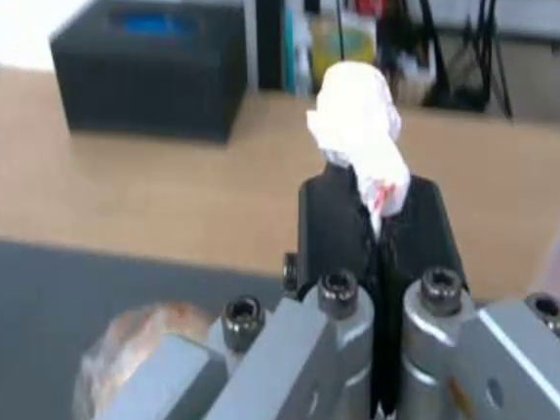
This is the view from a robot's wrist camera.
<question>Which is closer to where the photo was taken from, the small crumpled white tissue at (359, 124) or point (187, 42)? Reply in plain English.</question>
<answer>I'd say the small crumpled white tissue at (359, 124).</answer>
